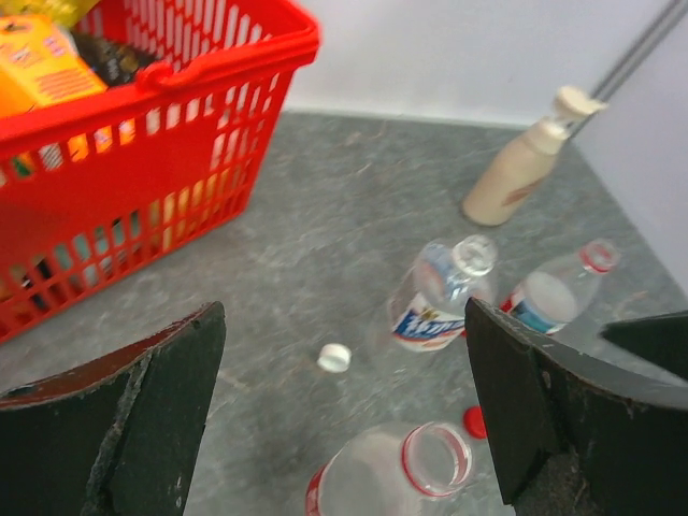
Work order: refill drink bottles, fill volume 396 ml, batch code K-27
Tell me the depth offset from the red basket near (161, 74) to the white cap near (335, 357). approximately 17.2 cm
Let me know the depth of pixel (38, 247). approximately 29.5 cm
Depth-wise, the white-blue label near (426, 324) or the beige pump soap bottle near (524, 161): which comes first? the white-blue label
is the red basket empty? No, there are packaged items in it.
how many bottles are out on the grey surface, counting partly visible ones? Four bottles
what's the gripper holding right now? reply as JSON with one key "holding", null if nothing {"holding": null}
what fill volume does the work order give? 396 ml
